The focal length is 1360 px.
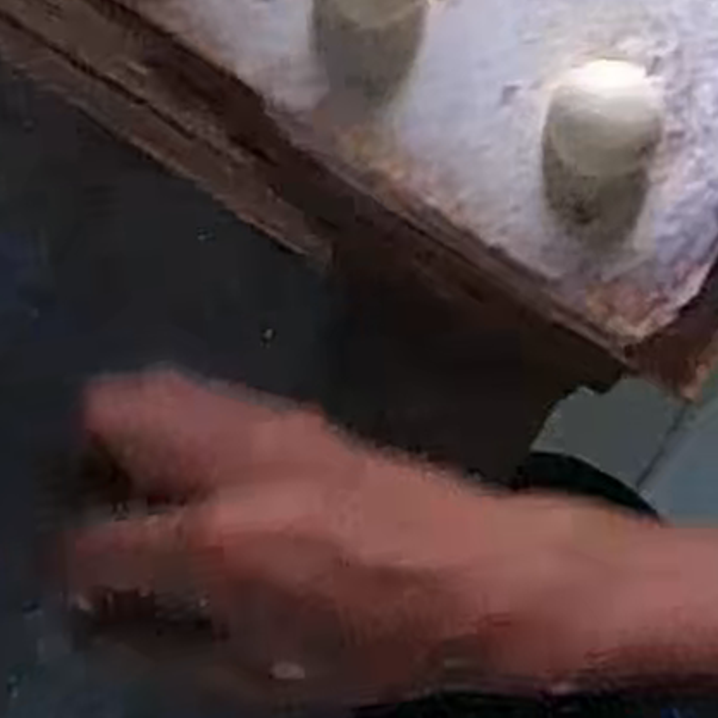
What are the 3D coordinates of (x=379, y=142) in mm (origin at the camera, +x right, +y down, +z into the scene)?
(6, -62, 382)

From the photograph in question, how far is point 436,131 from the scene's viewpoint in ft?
1.251

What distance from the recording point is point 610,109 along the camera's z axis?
0.358 meters

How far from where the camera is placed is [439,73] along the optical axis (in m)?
0.379

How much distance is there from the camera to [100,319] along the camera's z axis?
0.609 metres

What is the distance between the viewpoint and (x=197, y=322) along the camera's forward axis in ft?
1.988

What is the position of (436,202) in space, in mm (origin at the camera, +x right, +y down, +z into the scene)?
(22, -45, 384)

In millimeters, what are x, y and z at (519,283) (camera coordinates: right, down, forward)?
(46, -22, 390)

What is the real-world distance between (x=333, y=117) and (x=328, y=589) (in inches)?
5.09

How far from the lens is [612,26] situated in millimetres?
381

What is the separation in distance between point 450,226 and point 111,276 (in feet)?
0.844

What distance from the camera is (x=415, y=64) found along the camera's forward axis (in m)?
0.376

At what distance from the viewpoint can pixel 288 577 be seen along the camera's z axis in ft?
1.226

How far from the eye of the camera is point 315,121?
0.382 m
